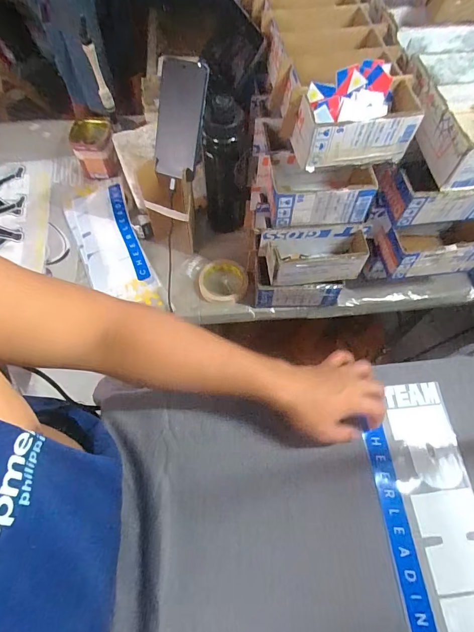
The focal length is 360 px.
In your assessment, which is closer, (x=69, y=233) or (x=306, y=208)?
(x=306, y=208)

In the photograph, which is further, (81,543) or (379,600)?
(379,600)

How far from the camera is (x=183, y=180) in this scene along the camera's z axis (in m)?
0.614

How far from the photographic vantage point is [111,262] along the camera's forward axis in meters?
0.765

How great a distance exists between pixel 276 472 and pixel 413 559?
0.179 metres

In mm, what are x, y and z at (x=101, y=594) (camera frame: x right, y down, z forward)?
(-134, 274, 355)

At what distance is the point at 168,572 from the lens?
15.87 inches

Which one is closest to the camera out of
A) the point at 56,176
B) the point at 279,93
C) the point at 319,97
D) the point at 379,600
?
the point at 379,600

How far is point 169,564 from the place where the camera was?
0.407 meters

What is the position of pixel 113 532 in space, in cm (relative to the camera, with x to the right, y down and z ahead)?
(-13.5, 23.8, 39.5)

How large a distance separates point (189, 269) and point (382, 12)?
551 mm

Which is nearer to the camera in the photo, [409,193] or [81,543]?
[81,543]

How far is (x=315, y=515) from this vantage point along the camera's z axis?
427mm

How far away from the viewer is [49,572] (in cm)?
26.0

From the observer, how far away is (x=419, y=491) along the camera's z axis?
444 mm

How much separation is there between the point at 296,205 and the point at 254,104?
0.248 meters

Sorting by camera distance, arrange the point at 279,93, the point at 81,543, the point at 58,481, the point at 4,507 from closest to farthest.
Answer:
the point at 4,507
the point at 58,481
the point at 81,543
the point at 279,93

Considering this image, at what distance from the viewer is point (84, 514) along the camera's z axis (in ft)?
1.030

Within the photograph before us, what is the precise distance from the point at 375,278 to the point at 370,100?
1.074ft

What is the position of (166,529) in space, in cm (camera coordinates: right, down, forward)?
(-8.2, 25.0, 42.3)

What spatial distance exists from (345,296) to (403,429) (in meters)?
0.311

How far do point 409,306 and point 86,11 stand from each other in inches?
57.26

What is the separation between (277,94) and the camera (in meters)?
0.577
